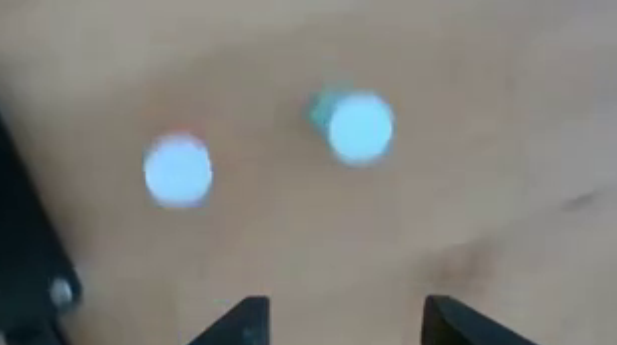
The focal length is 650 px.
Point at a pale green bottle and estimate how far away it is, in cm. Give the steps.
Pixel: (358, 126)
Endpoints: (325, 142), (387, 101)
Apparent size = sqrt((387 - 325)**2 + (142 - 101)**2) = 74 px
Physical size ~ 2.9 cm
Depth = focal length * physical size / apparent size = 650 * 2.9 / 74 = 25.5 cm
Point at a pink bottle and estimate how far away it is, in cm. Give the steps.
Pixel: (178, 168)
Endpoints: (177, 134), (177, 206)
Apparent size = 206 - 134 = 72 px
Physical size ~ 2.9 cm
Depth = focal length * physical size / apparent size = 650 * 2.9 / 72 = 26.2 cm
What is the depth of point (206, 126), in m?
0.32
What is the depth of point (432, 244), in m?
0.35
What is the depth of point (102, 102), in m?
0.31
